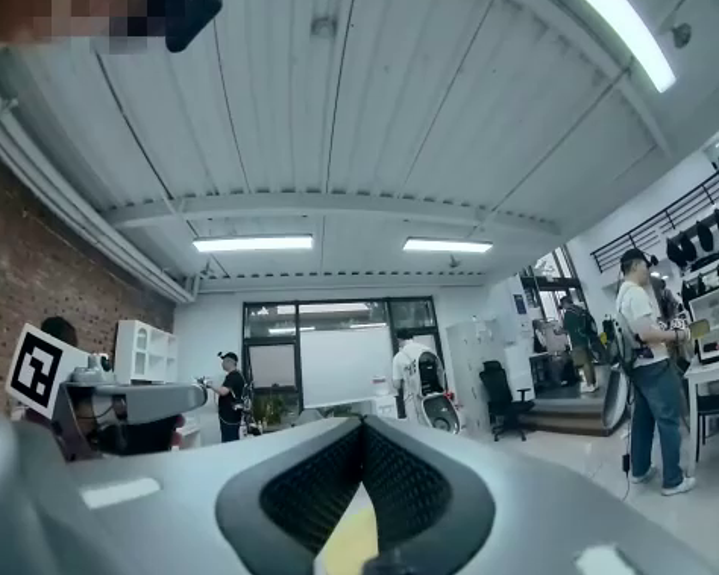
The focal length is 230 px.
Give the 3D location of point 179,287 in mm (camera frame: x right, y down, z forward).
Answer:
(-2466, -31, 2675)

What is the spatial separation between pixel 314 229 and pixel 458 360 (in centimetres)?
294.3

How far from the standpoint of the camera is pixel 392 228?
8.858 ft

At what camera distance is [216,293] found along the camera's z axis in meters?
3.399

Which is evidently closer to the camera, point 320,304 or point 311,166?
point 311,166

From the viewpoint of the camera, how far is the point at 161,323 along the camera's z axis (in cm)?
269.8

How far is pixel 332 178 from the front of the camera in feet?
6.287

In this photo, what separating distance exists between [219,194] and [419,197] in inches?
76.26

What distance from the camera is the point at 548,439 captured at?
198.2 centimetres

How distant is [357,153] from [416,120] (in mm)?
519

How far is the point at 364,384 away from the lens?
3.563 meters

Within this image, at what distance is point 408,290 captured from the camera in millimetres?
4231

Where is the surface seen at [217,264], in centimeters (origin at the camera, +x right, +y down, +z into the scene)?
(-205.3, -35.0, 301.1)

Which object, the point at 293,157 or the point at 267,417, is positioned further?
the point at 267,417

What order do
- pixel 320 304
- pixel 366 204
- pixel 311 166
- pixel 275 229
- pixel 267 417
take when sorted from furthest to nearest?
pixel 320 304, pixel 267 417, pixel 275 229, pixel 366 204, pixel 311 166

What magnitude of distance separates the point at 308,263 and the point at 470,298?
3.146 m

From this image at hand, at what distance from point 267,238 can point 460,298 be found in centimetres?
362.1

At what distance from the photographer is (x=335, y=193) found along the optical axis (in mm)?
2079

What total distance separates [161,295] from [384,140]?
3557 mm

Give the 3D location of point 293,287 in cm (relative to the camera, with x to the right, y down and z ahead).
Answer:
(-106.2, -0.6, 359.5)

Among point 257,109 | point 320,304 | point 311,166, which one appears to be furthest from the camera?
point 320,304

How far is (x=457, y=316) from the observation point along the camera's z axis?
4070mm
